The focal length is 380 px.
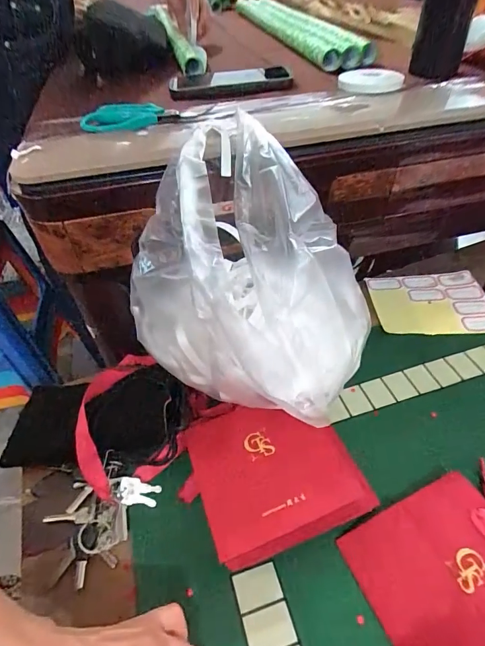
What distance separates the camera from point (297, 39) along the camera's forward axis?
0.669 metres

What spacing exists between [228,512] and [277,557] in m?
0.060

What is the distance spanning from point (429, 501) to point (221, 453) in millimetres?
205

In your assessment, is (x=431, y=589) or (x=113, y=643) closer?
(x=113, y=643)

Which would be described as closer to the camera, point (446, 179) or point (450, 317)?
point (446, 179)

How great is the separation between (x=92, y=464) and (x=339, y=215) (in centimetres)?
40.2

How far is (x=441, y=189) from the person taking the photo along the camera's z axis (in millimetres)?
469

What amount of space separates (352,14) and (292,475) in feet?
3.134

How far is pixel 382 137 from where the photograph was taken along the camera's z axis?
0.418 metres

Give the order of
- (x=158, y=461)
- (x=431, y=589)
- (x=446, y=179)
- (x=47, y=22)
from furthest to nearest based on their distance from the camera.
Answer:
(x=47, y=22) → (x=446, y=179) → (x=158, y=461) → (x=431, y=589)

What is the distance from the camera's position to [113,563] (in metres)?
0.360

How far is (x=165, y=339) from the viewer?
16.72 inches

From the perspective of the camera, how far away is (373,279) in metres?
0.618

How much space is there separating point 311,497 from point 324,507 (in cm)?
1.4

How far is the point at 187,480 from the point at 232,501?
60 mm

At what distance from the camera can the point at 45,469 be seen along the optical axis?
42.6 cm

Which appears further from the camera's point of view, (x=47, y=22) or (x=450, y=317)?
(x=47, y=22)

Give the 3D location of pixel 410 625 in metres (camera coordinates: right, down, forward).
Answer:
(0.137, 0.247, 0.311)

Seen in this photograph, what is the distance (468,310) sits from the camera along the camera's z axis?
55.4 centimetres

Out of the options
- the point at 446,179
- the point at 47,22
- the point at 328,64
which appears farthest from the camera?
the point at 47,22

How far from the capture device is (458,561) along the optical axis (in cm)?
33.3

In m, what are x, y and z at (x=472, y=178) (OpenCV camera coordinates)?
(0.285, -0.179, 0.472)

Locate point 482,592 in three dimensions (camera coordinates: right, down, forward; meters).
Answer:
(0.199, 0.224, 0.317)
